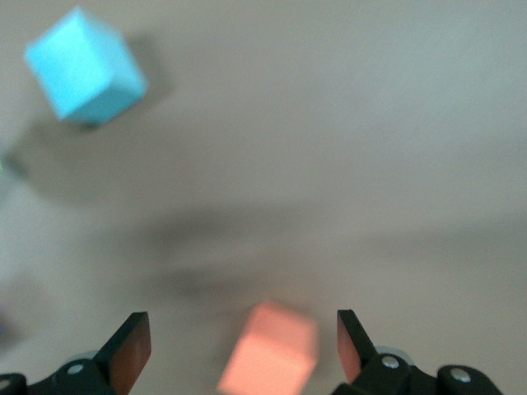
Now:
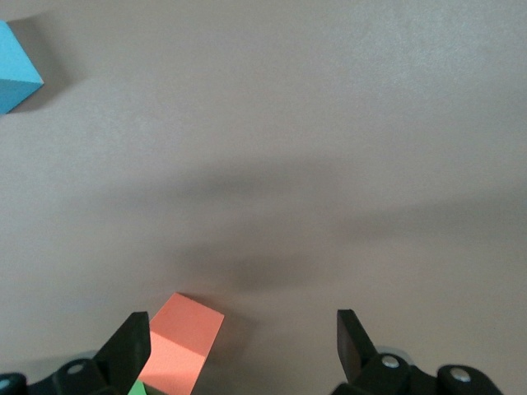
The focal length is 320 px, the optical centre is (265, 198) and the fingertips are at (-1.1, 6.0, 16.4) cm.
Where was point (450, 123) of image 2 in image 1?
out of view
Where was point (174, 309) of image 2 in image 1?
[268, 313]
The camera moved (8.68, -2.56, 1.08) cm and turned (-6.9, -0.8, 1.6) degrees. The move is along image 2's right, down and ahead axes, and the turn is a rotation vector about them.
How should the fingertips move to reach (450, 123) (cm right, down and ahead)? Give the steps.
Same point in image 1: out of view, so can't triangulate
Depth by eye ≈ 24.7 cm
Right of the camera ≈ 14.5 cm
Down from the camera ≈ -5.9 cm
From the fingertips = (right, down, depth) - fingertips = (14.5, -5.9, 24.7) - (-1.1, 6.0, 16.4) = (15.6, -11.9, 8.3) cm
Between the fingers? no
